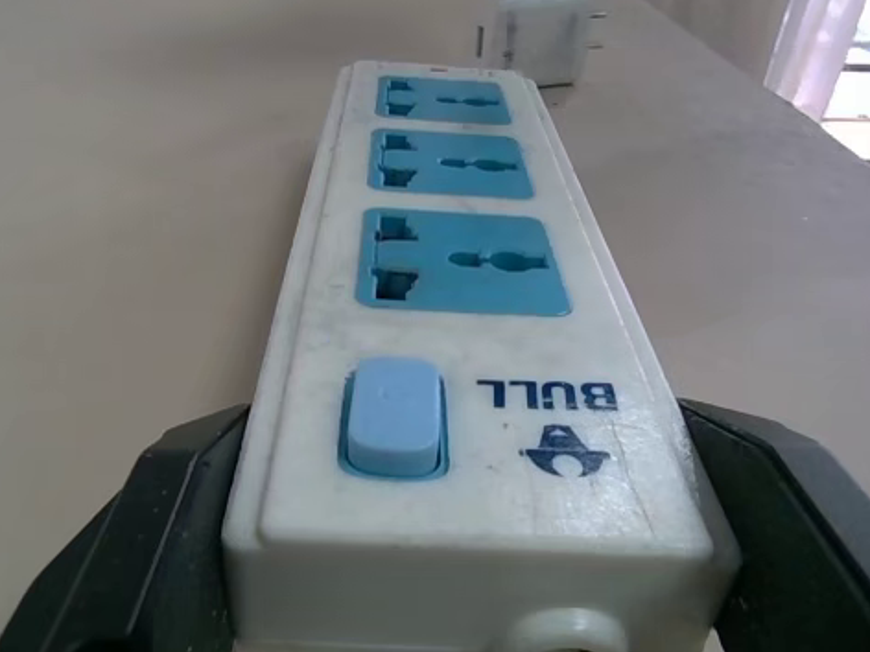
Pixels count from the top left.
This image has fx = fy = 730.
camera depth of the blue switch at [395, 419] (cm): 8.8
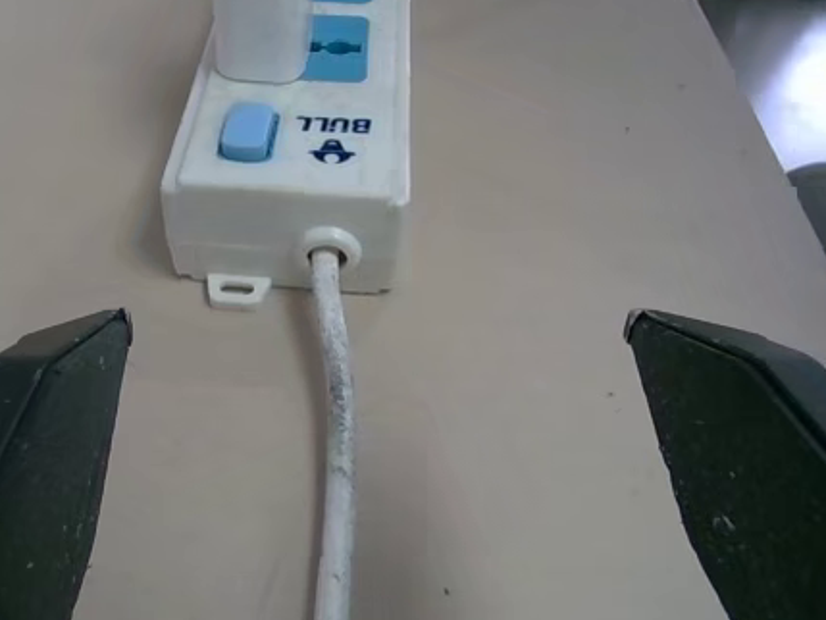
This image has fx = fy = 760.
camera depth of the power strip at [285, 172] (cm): 17.8
